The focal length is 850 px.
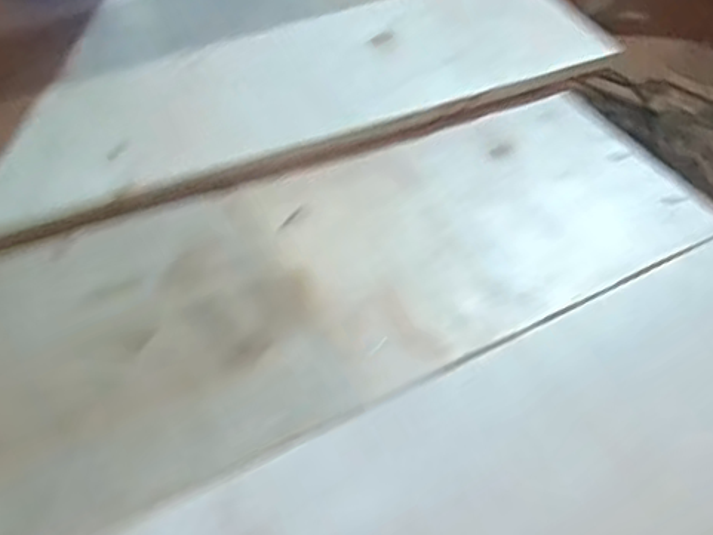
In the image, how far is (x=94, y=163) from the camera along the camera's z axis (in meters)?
0.32

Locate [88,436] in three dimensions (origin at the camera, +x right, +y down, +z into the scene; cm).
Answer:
(-7.8, 4.9, 24.7)

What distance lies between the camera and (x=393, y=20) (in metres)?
0.38

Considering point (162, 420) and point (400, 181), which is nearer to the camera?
point (162, 420)

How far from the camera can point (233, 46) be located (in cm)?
37.2

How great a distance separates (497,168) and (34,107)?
0.618 feet

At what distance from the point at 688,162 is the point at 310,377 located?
6.375 ft

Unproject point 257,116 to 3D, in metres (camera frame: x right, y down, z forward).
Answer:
(-0.040, -0.060, 0.336)

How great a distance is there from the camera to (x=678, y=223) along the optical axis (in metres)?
0.30

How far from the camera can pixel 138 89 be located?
13.60 inches

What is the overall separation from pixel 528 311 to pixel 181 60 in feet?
0.63

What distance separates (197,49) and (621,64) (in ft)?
6.23

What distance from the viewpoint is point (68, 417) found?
0.25 meters

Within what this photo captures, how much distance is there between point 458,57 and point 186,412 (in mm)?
195

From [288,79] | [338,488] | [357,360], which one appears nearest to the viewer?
[338,488]

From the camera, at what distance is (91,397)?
25.6 centimetres

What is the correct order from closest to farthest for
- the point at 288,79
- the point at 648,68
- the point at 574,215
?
1. the point at 574,215
2. the point at 288,79
3. the point at 648,68

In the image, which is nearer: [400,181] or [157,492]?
[157,492]

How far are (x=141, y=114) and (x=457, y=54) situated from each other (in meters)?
0.14

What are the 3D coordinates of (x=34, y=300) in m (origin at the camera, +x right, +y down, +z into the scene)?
(-0.107, 0.011, 0.281)

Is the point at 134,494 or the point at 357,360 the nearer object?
the point at 134,494

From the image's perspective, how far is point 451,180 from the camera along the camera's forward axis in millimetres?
311

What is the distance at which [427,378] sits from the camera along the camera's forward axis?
255 mm
